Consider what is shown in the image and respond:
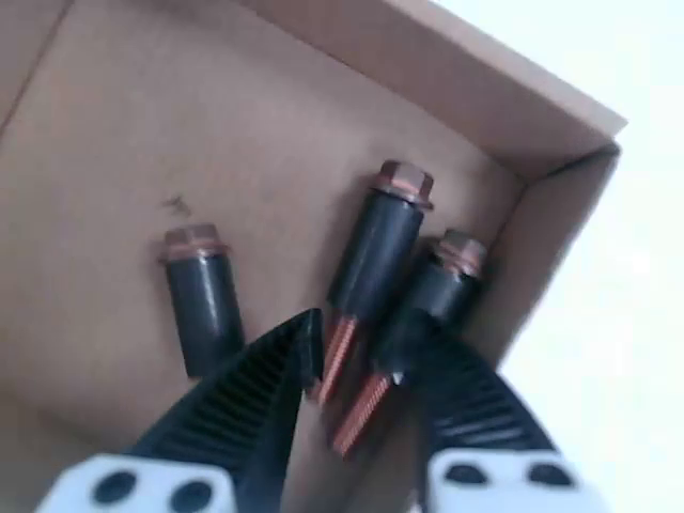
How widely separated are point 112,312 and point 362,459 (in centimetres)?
8.8

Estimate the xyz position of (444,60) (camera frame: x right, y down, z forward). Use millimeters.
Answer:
(22, -46, 112)

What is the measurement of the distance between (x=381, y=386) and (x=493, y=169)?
0.241 ft

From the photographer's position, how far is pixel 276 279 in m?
0.15

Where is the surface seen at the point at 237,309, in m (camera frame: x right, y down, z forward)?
(-0.032, 0.015, 0.137)

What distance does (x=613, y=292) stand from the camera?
0.15m

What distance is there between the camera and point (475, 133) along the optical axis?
5.48 inches

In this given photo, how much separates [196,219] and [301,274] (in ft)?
0.12

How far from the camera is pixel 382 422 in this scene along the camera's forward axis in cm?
14.2

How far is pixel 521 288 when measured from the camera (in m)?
0.12

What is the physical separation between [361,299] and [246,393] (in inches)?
1.73

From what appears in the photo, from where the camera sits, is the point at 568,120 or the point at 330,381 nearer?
the point at 568,120

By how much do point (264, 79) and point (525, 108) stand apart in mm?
78

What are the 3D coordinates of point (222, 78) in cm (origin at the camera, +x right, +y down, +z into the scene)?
(-3.9, -5.4, 14.7)

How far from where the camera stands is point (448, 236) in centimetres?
13.3

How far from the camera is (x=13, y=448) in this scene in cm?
12.9

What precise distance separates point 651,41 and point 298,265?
0.13 meters

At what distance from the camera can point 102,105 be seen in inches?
5.75

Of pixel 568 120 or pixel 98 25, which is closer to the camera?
pixel 568 120

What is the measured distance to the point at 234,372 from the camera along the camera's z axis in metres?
0.10
